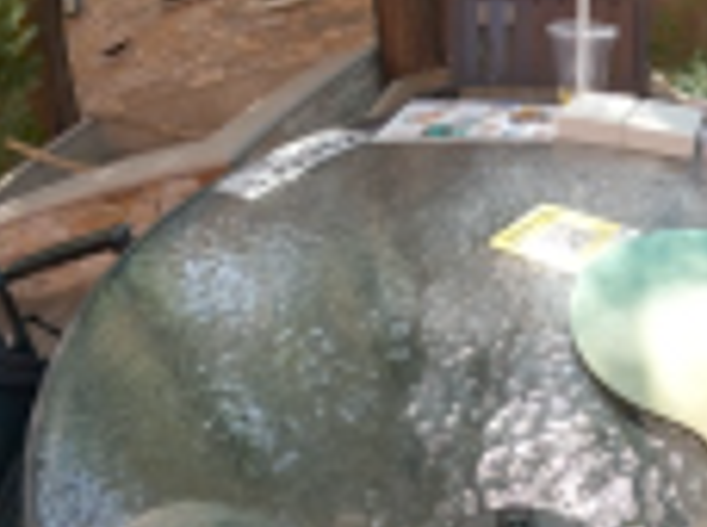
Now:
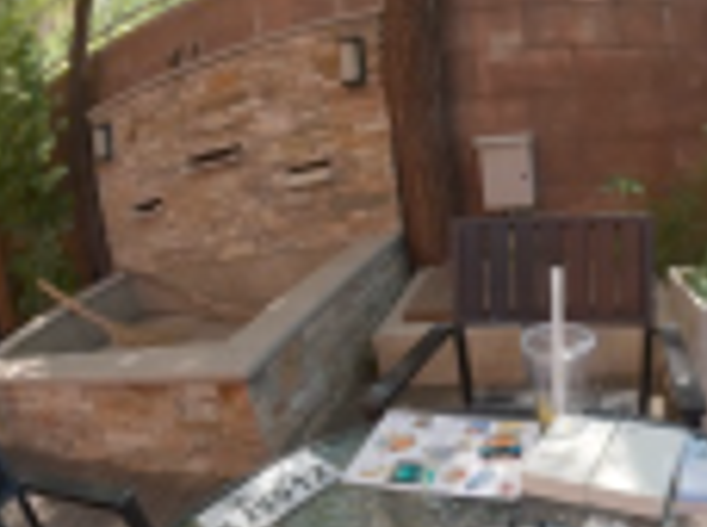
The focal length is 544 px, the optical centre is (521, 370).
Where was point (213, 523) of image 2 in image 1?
[236, 183]
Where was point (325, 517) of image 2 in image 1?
[358, 162]
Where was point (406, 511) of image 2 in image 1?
[442, 151]
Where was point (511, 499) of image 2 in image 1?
[547, 140]
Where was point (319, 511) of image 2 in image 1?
[350, 168]
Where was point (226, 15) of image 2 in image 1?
out of view
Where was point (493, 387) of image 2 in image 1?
hidden
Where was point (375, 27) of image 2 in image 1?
out of view
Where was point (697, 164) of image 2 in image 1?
out of view
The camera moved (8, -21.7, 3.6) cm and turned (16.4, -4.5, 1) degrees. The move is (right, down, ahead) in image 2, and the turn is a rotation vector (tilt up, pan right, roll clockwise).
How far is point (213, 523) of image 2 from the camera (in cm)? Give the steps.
Same point in image 1: (236, 183)
Lens distortion: too large to triangulate
Depth by eye ≈ 53.1 cm
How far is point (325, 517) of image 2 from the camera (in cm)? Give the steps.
Same point in image 1: (358, 162)
Lens distortion: too large to triangulate
Depth by eye ≈ 54.5 cm
